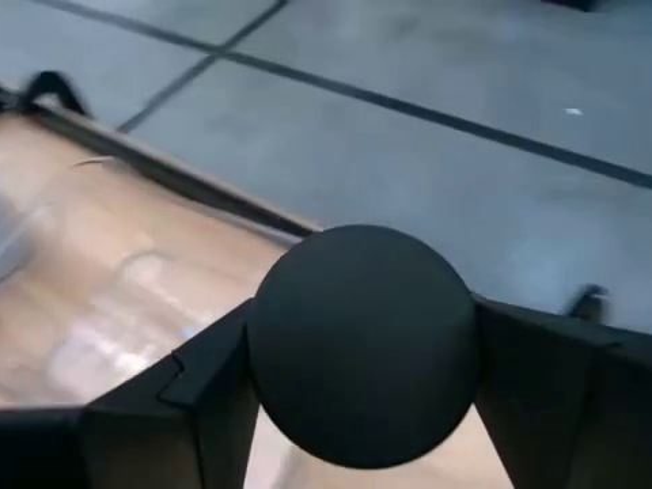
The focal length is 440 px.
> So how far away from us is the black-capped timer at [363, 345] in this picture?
about 0.08 m
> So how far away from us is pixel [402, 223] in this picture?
about 1.50 m
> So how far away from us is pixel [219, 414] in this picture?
about 0.07 m
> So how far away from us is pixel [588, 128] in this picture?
about 1.71 m
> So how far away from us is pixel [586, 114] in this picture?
about 1.75 m
